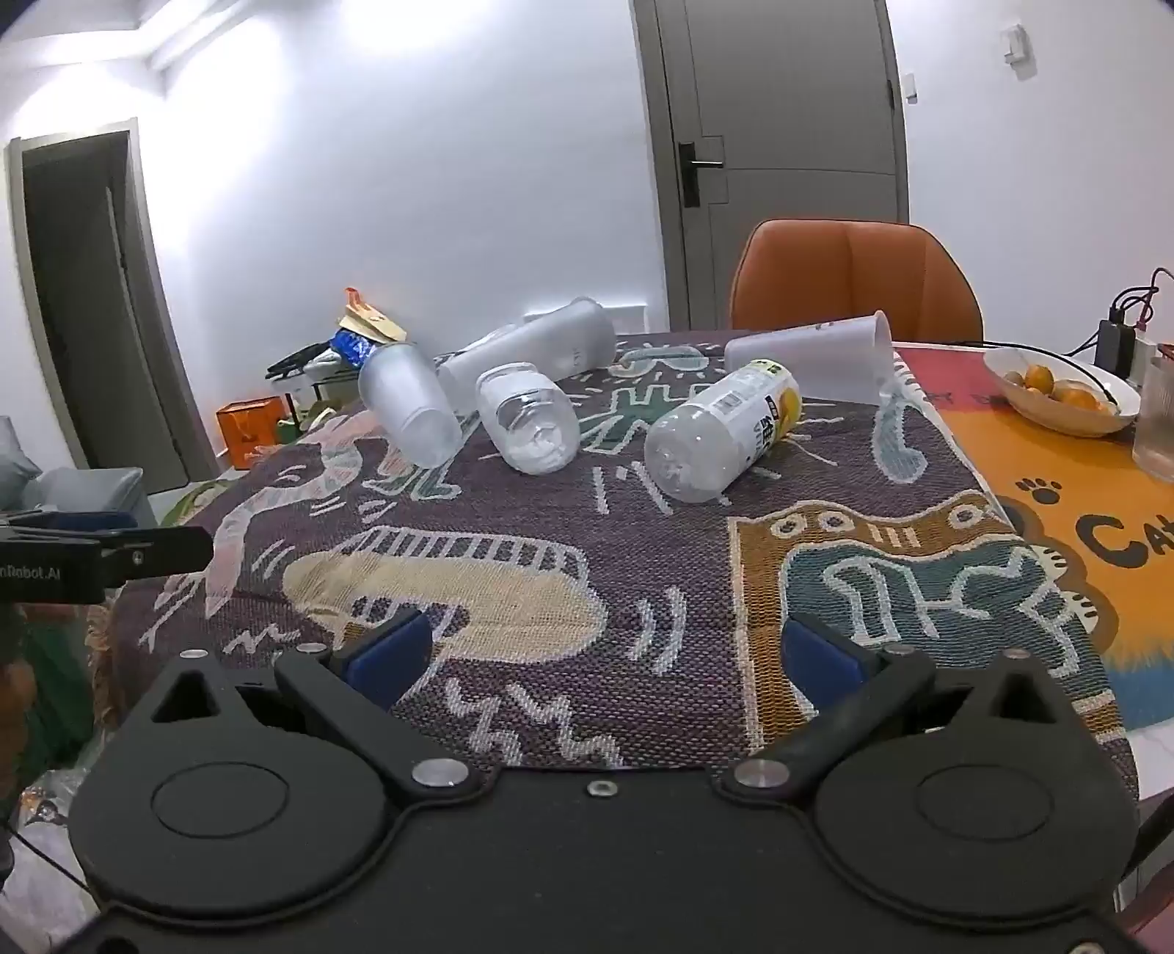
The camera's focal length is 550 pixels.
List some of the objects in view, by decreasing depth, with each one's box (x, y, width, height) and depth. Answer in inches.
- orange box: [216, 396, 70, 74]; 89.4 in
- gray door: [653, 0, 253, 328]; 56.3 in
- brown leather chair: [730, 219, 252, 124]; 33.9 in
- clear plastic bottle: [437, 298, 179, 115]; 22.2 in
- clear plastic bottle: [359, 343, 104, 125]; 18.0 in
- orange fruit: [1024, 365, 30, 30]; 16.8 in
- clear plastic bottle: [476, 363, 104, 113]; 15.5 in
- clear plastic bottle: [645, 360, 157, 143]; 13.2 in
- patterned woven tablecloth: [110, 335, 1026, 452]; 10.8 in

